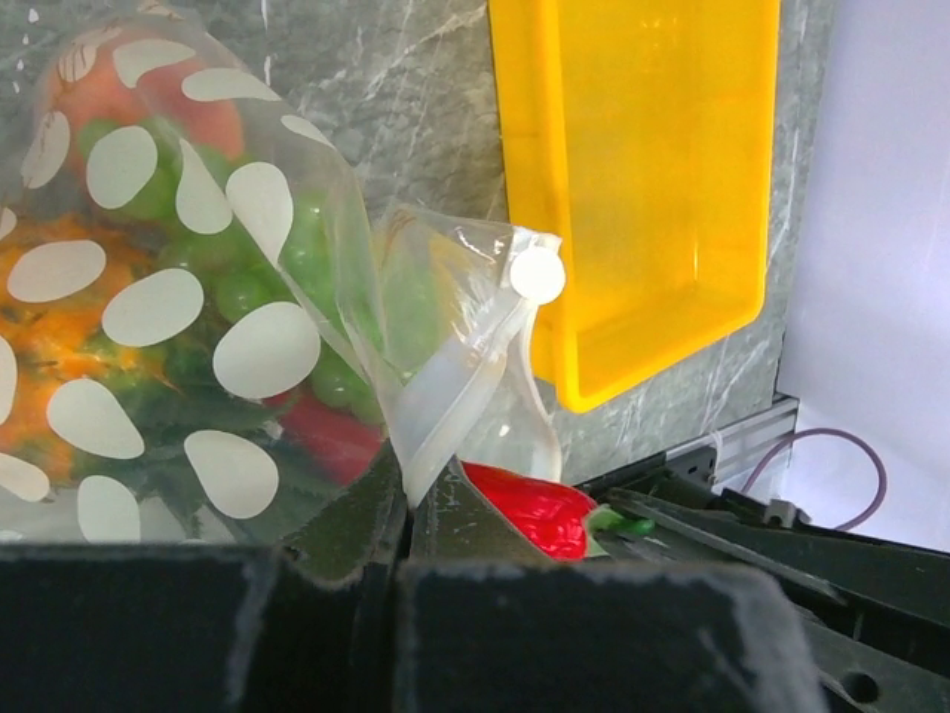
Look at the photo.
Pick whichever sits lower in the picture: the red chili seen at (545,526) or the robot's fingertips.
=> the red chili seen at (545,526)
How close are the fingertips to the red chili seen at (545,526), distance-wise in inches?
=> roughly 2.7 inches
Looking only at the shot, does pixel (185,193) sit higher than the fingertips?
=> yes
